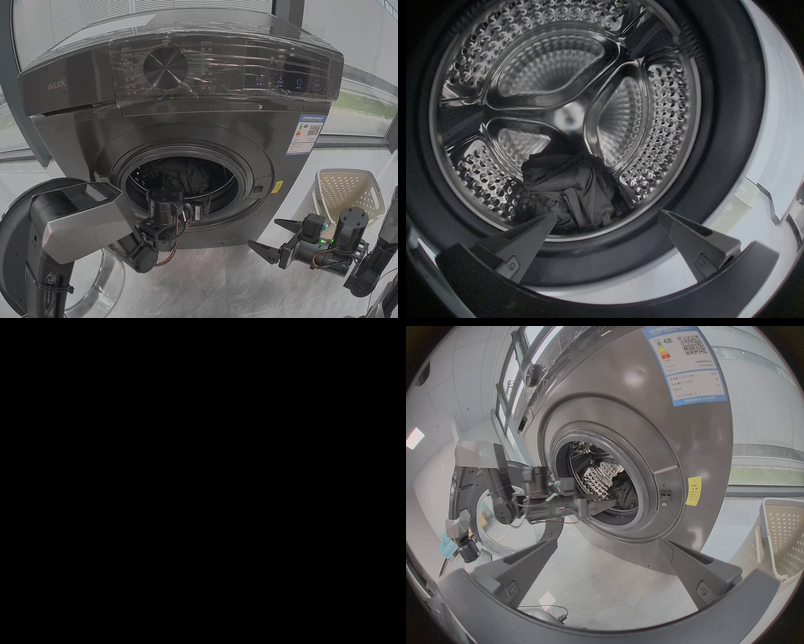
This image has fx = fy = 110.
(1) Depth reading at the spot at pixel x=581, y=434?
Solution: 7.7 in.
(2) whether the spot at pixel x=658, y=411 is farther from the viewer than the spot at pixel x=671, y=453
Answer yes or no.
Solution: No.
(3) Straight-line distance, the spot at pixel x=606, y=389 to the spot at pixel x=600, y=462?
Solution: 19.8 in.
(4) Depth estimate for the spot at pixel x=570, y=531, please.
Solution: 32.6 in.
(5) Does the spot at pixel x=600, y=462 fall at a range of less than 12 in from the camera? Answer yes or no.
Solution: No.
